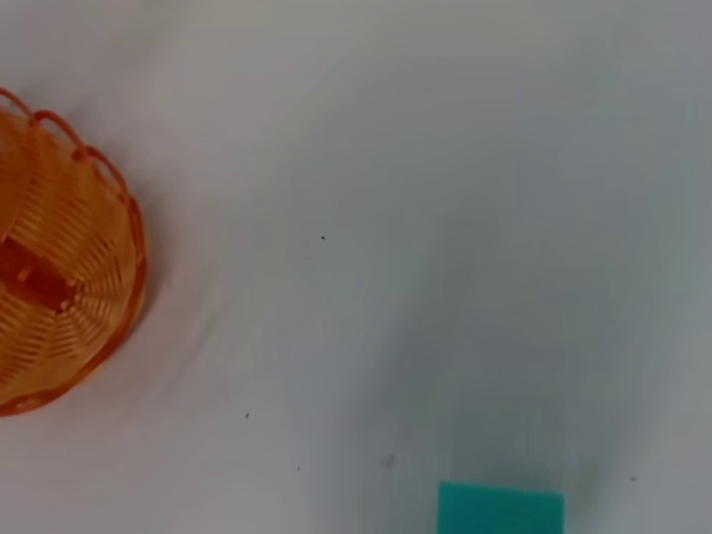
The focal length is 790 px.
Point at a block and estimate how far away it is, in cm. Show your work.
Pixel: (501, 530)
Edge pixels: (436, 528), (564, 528)
Apparent size = 564 − 436 = 128 px
Actual size ≈ 4.3 cm
Distance from the camera = focal length × actual size ÷ apparent size = 790 × 4.3 ÷ 128 = 26.5 cm
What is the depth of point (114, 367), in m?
0.35
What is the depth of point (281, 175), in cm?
34.6
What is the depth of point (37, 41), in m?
0.38
